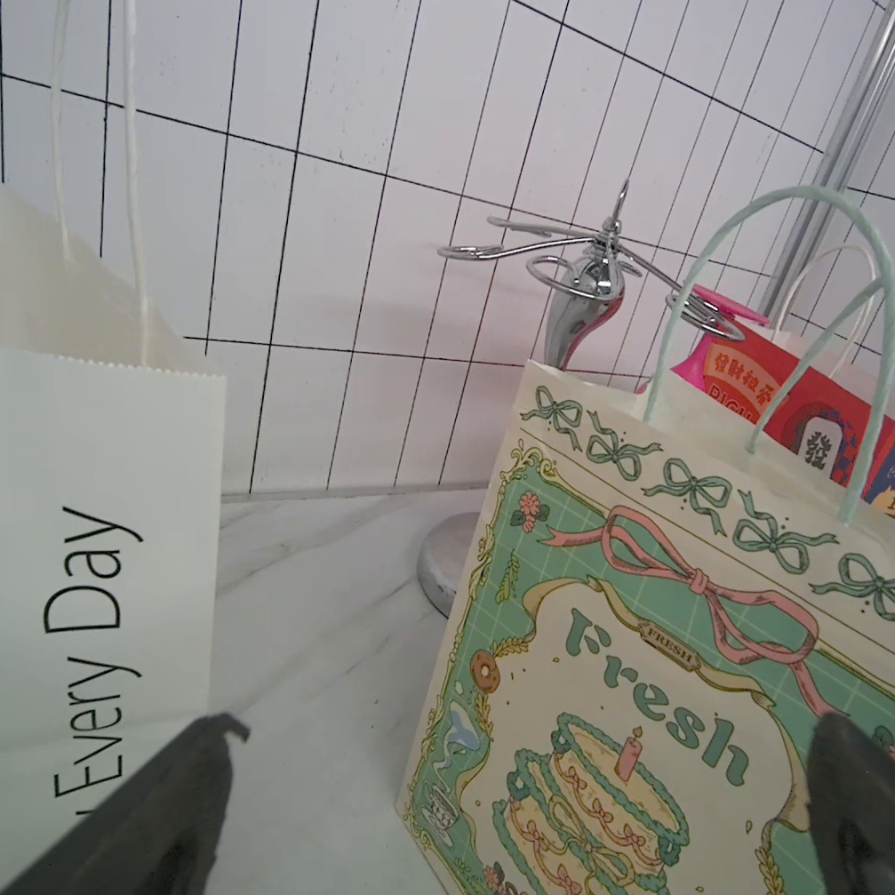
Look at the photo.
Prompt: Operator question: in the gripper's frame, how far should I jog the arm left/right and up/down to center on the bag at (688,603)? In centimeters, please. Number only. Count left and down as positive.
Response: (-6.9, 7.0)

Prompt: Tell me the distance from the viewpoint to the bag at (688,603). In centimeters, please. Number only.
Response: 21.5

